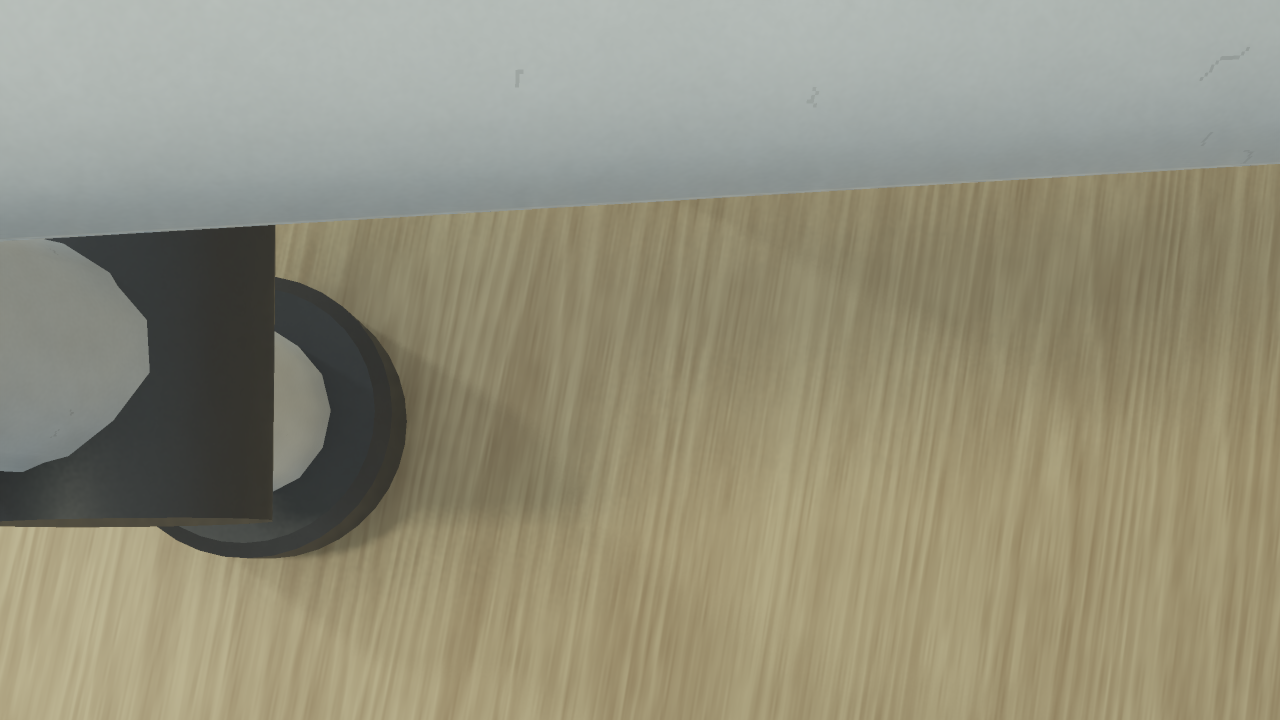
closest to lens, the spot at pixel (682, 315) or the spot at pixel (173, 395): spot at pixel (173, 395)
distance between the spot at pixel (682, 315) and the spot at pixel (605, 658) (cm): 10
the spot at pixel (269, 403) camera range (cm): 32
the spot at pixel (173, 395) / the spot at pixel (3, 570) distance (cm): 18
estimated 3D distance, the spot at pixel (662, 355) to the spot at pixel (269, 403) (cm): 16
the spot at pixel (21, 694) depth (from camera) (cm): 44
